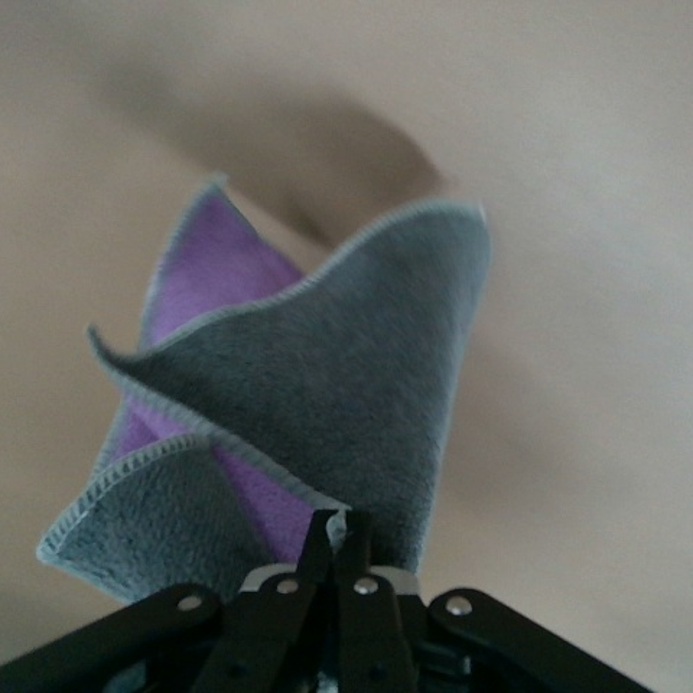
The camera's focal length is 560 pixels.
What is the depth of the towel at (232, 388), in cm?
20.1
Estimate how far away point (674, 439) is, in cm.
47.5
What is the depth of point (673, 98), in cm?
31.8
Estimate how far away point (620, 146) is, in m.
0.332
